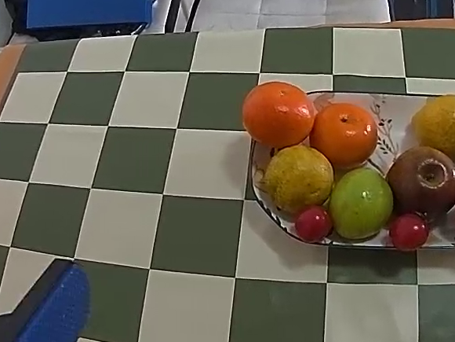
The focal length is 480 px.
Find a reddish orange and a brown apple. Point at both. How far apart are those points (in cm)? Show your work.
Reddish orange: pixel (278, 115), depth: about 40.1 cm
Brown apple: pixel (426, 182), depth: about 37.4 cm
Offset across the image: about 13.1 cm
Depth offset = 40.1 - 37.4 = 2.7 cm
Distance = sqrt(offset across the image^2 + depth offset^2) = sqrt(13.1^2 + 2.7^2) = 13.4 cm
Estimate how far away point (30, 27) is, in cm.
94.8
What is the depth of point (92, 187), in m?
0.457
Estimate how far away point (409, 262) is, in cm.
40.0
